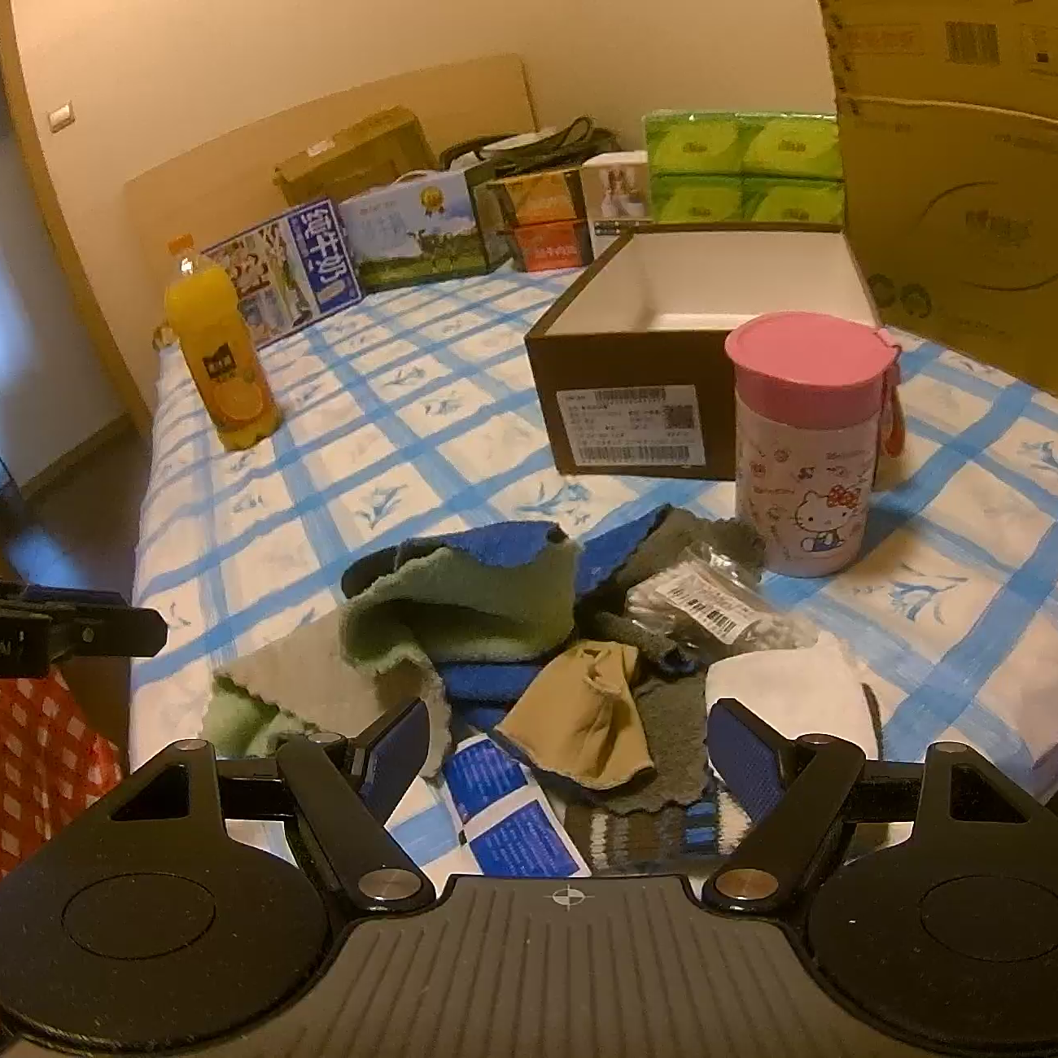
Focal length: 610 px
(1) Pulling the pink-lidded cup to centre it in the picture: is the leading edge its left or right side?
Solution: left
(2) If you ran np.flipud on the photo, which side would the large cardboard carton at [1025, 212] appear on, left or right?
Solution: right
(3) Moving sideways at a steady speed, the pink-lidded cup would exit the picture quickest by heading which way, right or left?
Solution: right
